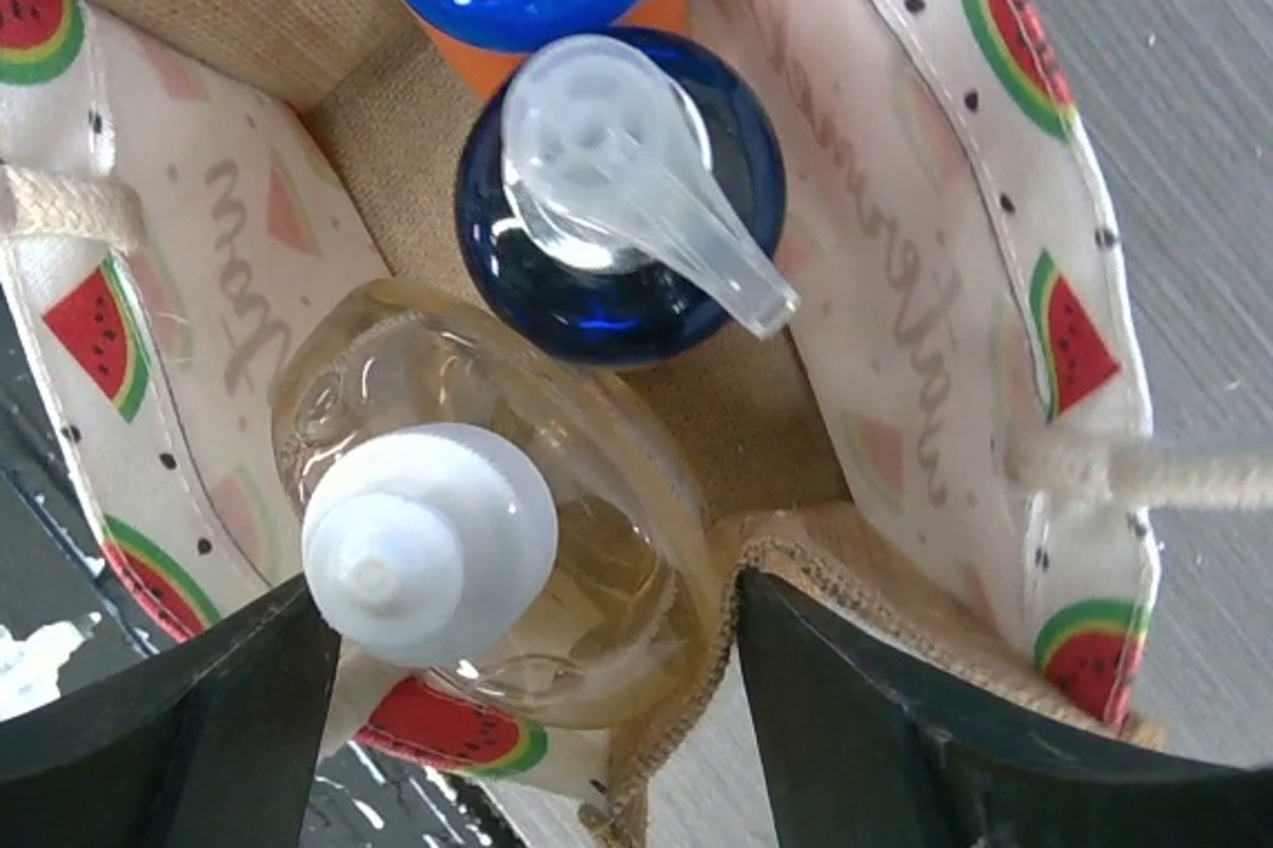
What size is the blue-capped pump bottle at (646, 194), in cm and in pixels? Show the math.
Physical size ≈ 5.3 cm
Endpoints: (456, 225), (782, 173)
Size in pixels = √((782 − 456)² + (225 − 173)²) = 330 px
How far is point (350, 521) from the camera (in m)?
0.099
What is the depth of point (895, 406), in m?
0.220
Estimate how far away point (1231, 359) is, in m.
0.253
